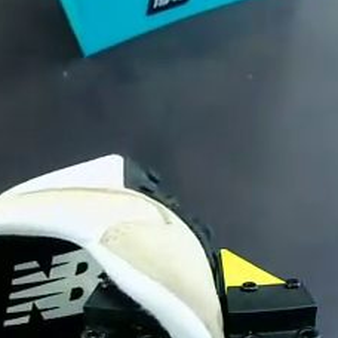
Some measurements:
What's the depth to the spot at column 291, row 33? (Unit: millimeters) Somewhere near 403 millimeters.
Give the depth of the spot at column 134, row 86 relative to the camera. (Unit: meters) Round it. 0.36 meters.
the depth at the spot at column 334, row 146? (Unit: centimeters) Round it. I'd say 40 centimeters.
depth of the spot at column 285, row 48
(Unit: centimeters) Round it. I'd estimate 40 centimeters.
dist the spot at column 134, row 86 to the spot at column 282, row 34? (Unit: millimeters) They're about 229 millimeters apart.
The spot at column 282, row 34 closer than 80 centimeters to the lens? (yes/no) Yes.
